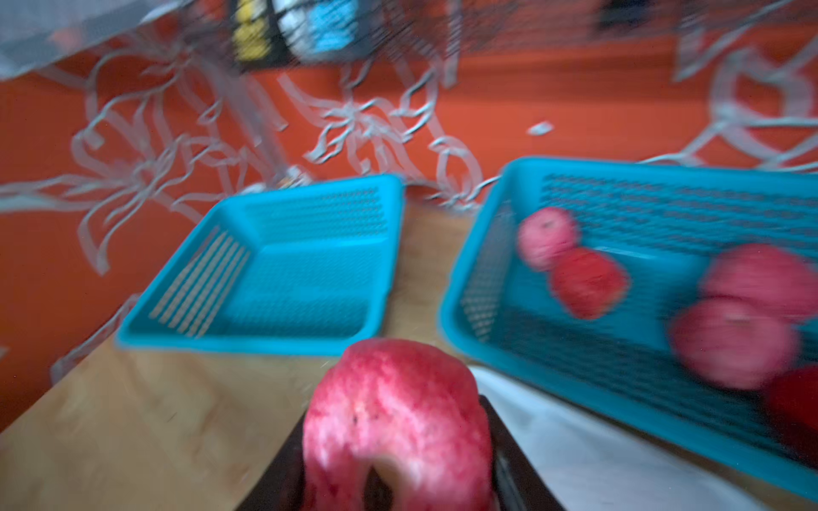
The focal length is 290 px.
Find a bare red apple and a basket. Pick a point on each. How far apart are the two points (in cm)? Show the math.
Bare red apple: pixel (396, 410), depth ≈ 6.6 cm
Basket: pixel (663, 217), depth ≈ 32.5 cm
Offset in the image plane ≈ 30.8 cm
Depth offset = 32.5 - 6.6 = 25.9 cm
Distance = sqrt(offset in the image plane^2 + depth offset^2) = sqrt(30.8^2 + 25.9^2) = 40.2 cm
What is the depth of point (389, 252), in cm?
33.2
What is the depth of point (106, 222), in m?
0.523
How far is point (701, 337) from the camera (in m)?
0.243
